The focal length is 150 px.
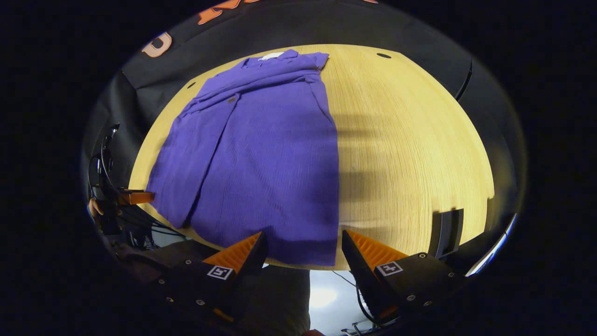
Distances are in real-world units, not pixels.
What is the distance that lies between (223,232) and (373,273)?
18.3 cm

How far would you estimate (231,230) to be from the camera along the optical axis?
0.549 ft

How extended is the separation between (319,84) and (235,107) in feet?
0.536

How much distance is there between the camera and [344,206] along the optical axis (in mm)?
161

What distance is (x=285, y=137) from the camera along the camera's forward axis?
0.199m

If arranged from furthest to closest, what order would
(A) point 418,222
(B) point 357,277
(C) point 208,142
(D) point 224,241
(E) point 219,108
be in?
(E) point 219,108 → (C) point 208,142 → (D) point 224,241 → (A) point 418,222 → (B) point 357,277

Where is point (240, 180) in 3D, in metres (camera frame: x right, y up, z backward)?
(-0.078, -0.012, -0.188)

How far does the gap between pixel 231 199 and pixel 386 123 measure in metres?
0.253

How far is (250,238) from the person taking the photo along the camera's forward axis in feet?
0.428

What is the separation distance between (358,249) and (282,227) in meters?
0.089

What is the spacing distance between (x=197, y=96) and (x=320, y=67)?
320mm

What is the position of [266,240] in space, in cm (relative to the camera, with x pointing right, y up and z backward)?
(-3.6, -8.6, -14.8)

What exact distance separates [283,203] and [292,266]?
0.300 feet

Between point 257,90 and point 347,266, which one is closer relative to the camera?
point 347,266

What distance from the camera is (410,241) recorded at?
12.8 cm

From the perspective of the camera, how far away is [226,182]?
0.626ft

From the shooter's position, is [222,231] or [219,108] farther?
[219,108]

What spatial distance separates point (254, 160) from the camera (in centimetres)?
19.3

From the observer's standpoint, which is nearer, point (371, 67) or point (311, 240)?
point (311, 240)

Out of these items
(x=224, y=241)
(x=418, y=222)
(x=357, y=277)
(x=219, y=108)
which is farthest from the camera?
(x=219, y=108)

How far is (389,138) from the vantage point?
0.178 meters

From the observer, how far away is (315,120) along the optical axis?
0.660 ft

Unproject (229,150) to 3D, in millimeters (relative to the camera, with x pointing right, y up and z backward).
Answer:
(-105, 39, -207)
